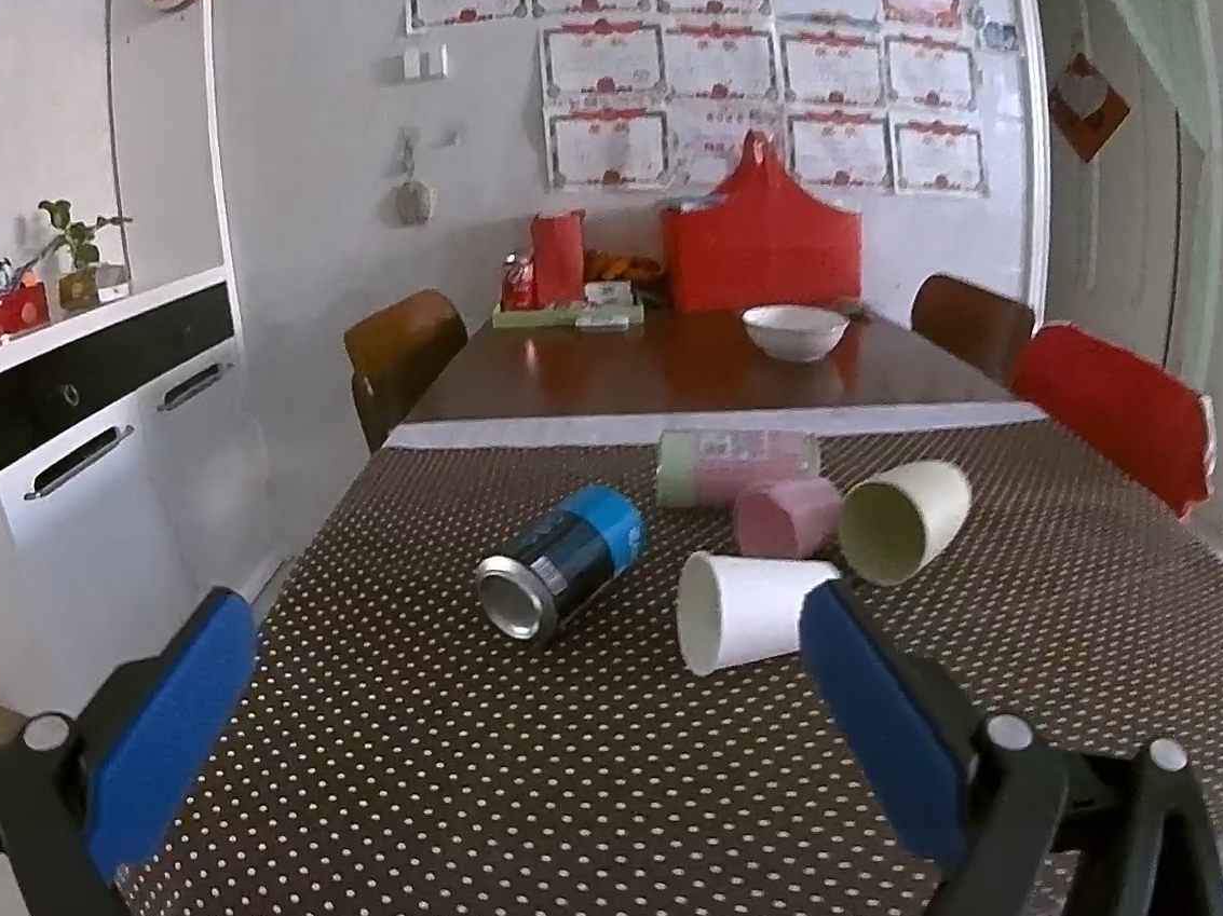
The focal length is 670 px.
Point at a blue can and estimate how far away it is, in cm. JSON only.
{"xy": [565, 561], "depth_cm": 40.0}
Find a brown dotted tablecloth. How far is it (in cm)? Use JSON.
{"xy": [519, 815], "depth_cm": 27.9}
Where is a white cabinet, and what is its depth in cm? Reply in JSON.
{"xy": [87, 426], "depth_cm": 105.3}
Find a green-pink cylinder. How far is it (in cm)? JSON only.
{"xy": [735, 467], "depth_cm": 51.3}
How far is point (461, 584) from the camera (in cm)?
47.8
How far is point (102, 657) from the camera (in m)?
1.026
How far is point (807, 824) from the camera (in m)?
0.249
